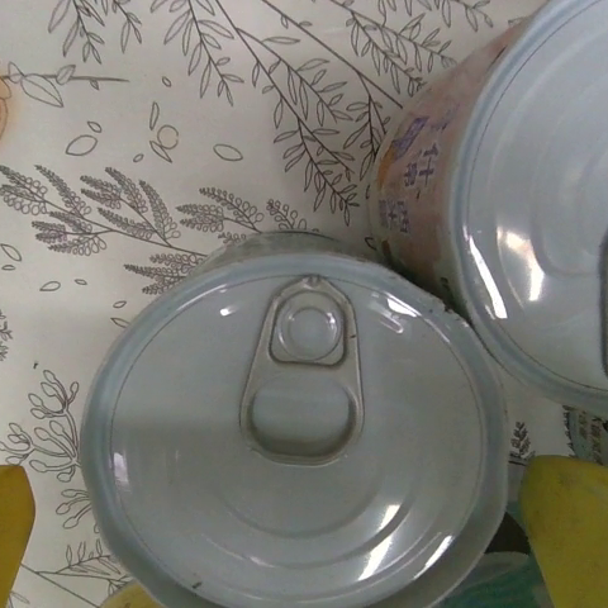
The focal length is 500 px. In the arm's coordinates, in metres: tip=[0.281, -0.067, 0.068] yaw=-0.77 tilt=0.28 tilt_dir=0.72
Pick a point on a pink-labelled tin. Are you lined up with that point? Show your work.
Pink-labelled tin: pixel (566, 215)
Where the gripper would land: (276, 485)
Error right in the image ≈ 0.047 m
Error up in the image ≈ 0.049 m
Image right, in the arm's axes = (cos(yaw), sin(yaw)) = (cos(-0.77), sin(-0.77)) = (0.718, -0.696)
Image up, in the arm's axes = (-sin(yaw), cos(yaw)) = (0.696, 0.718)
Move = error right × image right + error up × image up = 0.047 × (0.718, -0.696) + 0.049 × (0.696, 0.718) = (0.068, 0.002) m
Goal = tip + move = (0.281, -0.067) + (0.068, 0.002) = (0.349, -0.065) m
Distance to move = √(0.068² + 0.002²) = 0.068 m
Lined up (within 0.02 m)? 0.068 ≥ 0.02, so no
